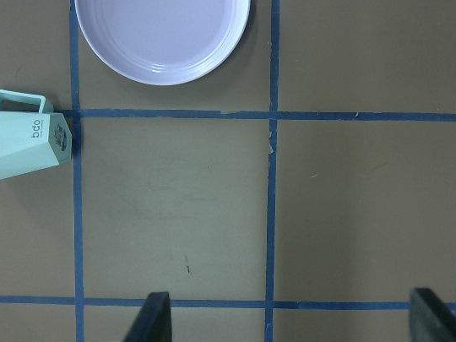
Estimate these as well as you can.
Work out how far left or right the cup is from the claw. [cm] left 26.5
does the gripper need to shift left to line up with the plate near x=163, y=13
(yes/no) yes
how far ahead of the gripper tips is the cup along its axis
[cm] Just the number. 26.2
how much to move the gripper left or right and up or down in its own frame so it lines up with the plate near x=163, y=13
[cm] left 12.7 and up 19.4
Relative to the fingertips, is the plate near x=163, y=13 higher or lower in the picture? higher
